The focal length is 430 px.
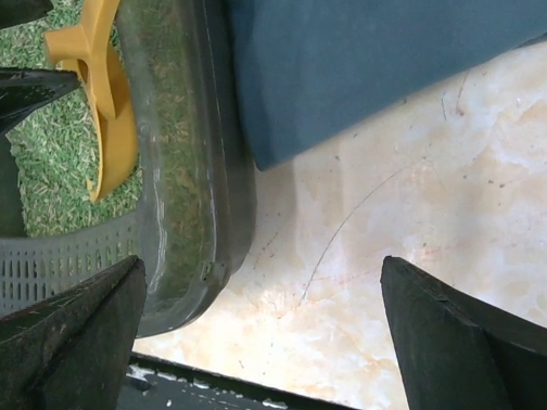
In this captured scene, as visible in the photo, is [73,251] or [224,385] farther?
[224,385]

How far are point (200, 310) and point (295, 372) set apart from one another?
0.091 meters

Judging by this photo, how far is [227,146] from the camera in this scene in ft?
0.788

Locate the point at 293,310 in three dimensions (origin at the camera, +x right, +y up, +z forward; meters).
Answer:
(0.013, -0.070, 0.281)

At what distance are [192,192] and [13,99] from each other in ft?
0.321

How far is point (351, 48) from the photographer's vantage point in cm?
22.8

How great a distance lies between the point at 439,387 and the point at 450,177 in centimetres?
15.3

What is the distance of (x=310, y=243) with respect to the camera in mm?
272

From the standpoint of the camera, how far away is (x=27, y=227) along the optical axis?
37.4cm

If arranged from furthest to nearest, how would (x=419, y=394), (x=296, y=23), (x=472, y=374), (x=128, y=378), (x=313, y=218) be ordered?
(x=128, y=378) > (x=313, y=218) > (x=296, y=23) > (x=419, y=394) > (x=472, y=374)

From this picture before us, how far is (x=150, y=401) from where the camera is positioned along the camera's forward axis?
346mm

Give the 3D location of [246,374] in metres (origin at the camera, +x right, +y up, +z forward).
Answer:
(-0.019, -0.121, 0.302)

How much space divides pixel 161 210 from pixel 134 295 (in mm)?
81

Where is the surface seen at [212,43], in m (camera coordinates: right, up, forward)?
(-0.034, 0.091, 0.239)

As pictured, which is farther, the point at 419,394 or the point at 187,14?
the point at 187,14

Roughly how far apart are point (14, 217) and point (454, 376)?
0.388 m

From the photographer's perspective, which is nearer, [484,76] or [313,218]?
[484,76]

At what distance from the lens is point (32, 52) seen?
352 mm

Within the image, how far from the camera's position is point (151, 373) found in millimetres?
345

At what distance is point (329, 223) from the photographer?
0.265 m

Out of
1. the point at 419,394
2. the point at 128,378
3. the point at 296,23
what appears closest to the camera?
the point at 419,394

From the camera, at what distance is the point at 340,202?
26.1cm

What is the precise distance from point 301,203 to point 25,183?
0.259 m
